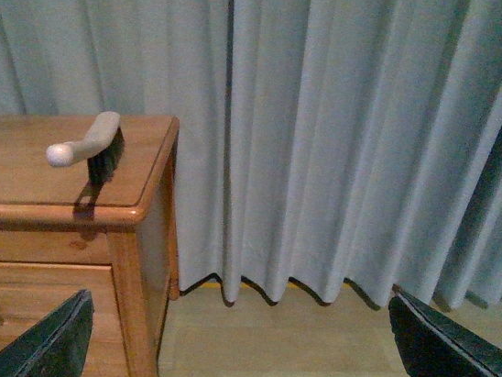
- Should the end effector go left or right so it's aligned with the brush located at (100, 148)? Format: JSON
- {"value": "left"}
- Say the depth of the brush located at (100, 148). (Unit: millimetres) Format: JSON
- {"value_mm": 450}
